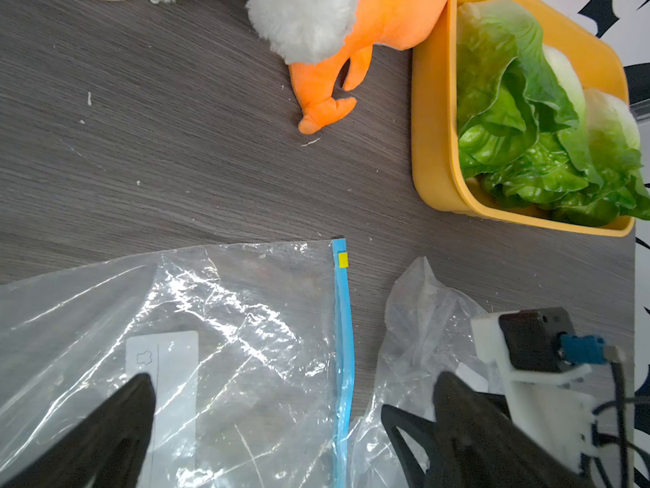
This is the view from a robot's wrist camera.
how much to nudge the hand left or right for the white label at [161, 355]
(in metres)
left: 0.098 m
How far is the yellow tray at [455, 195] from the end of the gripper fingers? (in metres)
roughly 0.253 m
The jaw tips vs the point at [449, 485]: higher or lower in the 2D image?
higher
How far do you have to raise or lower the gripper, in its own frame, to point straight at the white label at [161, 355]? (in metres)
down: 0.096 m
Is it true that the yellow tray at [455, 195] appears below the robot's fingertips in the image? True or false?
false
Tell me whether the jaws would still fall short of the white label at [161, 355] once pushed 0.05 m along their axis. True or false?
true
